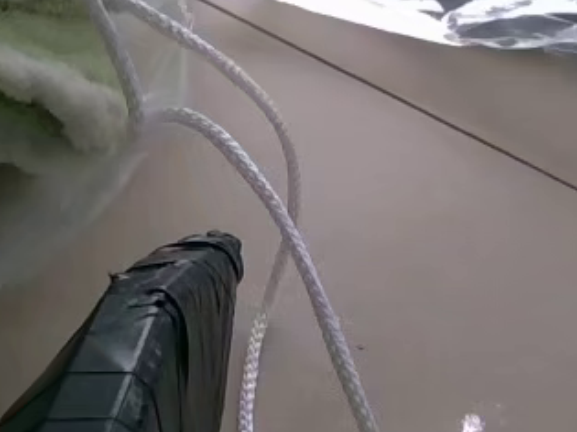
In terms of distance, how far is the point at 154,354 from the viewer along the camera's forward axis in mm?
69

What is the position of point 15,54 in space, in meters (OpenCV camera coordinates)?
(-0.042, -0.025, 0.115)

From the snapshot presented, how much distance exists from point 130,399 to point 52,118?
0.075 metres

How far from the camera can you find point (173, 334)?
0.073m

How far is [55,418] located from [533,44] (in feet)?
0.590

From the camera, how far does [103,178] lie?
13.7cm

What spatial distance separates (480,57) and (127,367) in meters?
0.167

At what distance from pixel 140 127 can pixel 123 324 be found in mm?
75

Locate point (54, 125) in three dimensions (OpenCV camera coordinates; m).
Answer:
(-0.040, -0.016, 0.128)

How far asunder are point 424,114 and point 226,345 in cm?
10.5

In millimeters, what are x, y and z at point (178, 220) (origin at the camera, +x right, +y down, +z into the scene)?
(-20, 1, 136)

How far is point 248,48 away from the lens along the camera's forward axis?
19.5cm

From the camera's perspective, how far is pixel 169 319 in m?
0.074

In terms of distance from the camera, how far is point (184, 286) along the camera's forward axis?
0.080m

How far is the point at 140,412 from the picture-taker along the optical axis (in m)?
0.064

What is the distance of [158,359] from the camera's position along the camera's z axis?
69mm

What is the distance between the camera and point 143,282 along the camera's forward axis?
8.0cm

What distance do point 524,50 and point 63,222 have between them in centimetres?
14.3
